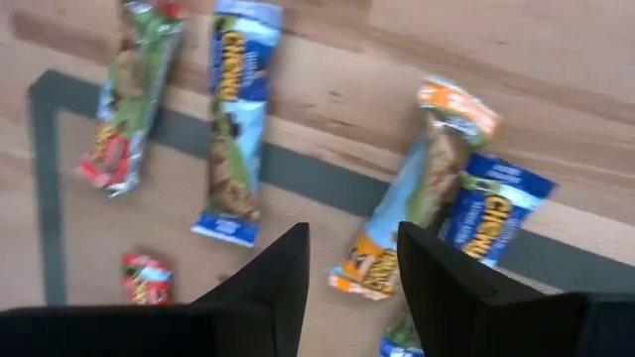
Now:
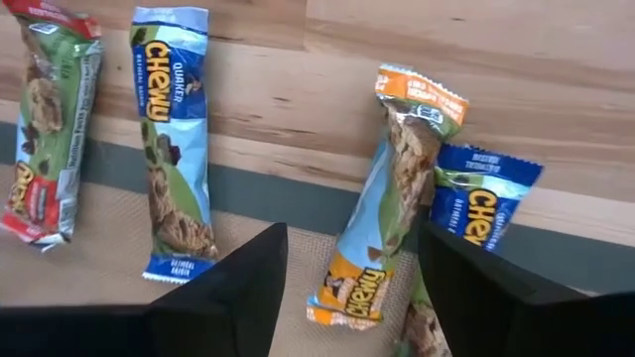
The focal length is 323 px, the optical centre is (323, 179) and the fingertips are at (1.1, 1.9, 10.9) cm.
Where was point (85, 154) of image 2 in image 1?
[157, 118]
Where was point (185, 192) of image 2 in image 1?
[240, 164]
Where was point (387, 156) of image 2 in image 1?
[420, 157]
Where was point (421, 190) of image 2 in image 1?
[446, 190]
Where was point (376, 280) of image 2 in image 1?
[395, 260]
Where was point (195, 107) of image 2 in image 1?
[260, 91]
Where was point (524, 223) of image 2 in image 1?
[532, 230]
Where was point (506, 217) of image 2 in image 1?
[517, 223]
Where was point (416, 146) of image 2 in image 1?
[448, 152]
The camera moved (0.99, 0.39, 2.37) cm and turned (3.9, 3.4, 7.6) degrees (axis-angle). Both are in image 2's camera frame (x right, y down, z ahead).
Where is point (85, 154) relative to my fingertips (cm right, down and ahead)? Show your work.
Same point in image 1: (157, 118)
Lens distortion: small
Without the rotation = (157, 118) rotated by (-3.9, -3.4, -7.6) degrees = (128, 163)
Parallax in x = 128 - 85 = 43 px
Pixels from centre = 128 - 323 = -195 px
Depth = (focal length * move right - pixels from centre * move ahead) / parallax = (323 * 0.99 - (-195) * 2.37) / 43 = (319.77 - (-462.15)) / 43 = 781.92 / 43 = 18.2 cm
Right of the camera: about -13.6 cm
Down from the camera: about -1.5 cm
Offset = (right, down, depth) - fingertips = (-13.6, -1.5, 18.2) - (1.1, 1.9, 10.9) = (-14.7, -3.4, 7.3) cm
Between the fingers? no
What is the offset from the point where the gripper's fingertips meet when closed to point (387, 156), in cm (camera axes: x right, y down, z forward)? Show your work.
Same point in image 1: (420, 157)
Lens distortion: small
Without the rotation = (420, 157) rotated by (-3.9, -3.4, -7.6) degrees = (397, 168)
Parallax in y = 168 - 156 = 12 px
Pixels from centre = 168 - 179 = -11 px
Depth = (focal length * move down - pixels from centre * move ahead) / parallax = (323 * 0.39 - (-11) * 2.37) / 12 = (125.97 - (-26.07)) / 12 = 152.04 / 12 = 12.7 cm
Right of the camera = (x - centre x) * depth / focal length = (387 - 323) * 12.7 / 323 = 2.5 cm
Down from the camera = (y - centre y) * depth / focal length = (156 - 179) * 12.7 / 323 = -0.9 cm
Offset = (right, down, depth) - fingertips = (2.5, -0.9, 12.7) - (1.1, 1.9, 10.9) = (1.4, -2.8, 1.8) cm
Between the fingers? no
